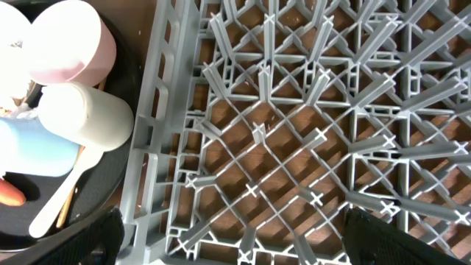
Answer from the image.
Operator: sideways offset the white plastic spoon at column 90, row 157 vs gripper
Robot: 193 millimeters to the left
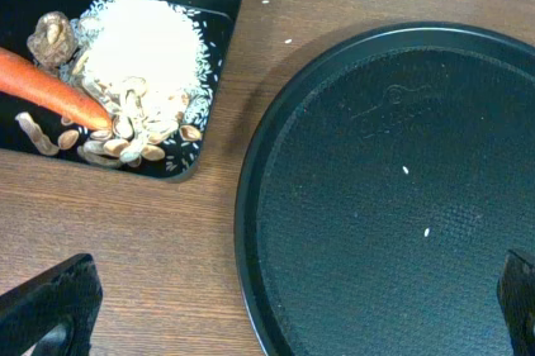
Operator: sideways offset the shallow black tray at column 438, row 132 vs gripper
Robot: 119 millimeters to the right
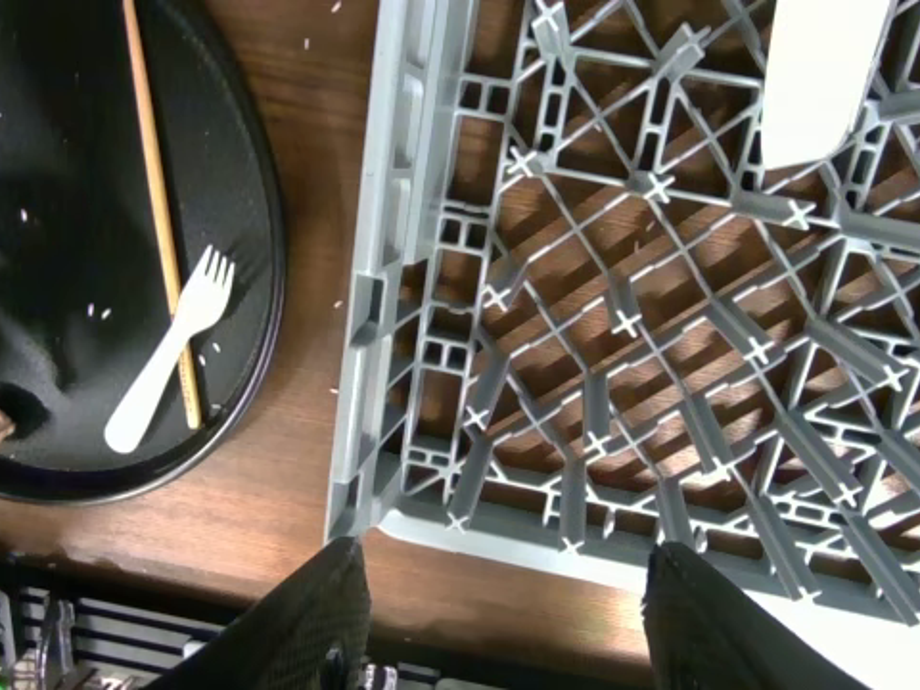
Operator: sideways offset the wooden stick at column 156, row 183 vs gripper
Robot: 199 millimeters to the left
